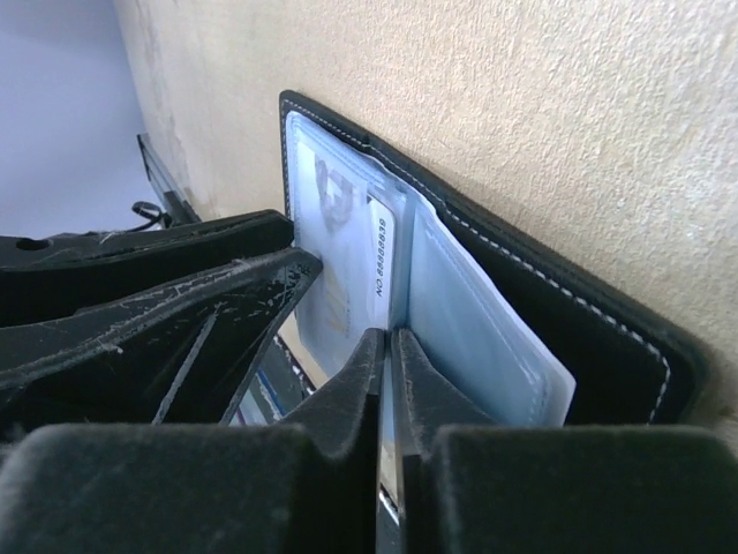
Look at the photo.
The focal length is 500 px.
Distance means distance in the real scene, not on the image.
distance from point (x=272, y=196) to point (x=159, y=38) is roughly nine inches
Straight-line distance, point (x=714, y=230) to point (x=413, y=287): three inches.
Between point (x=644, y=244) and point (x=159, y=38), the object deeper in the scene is point (x=159, y=38).
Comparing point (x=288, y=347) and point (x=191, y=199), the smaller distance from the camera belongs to point (x=288, y=347).
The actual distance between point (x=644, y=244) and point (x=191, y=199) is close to eighteen inches.
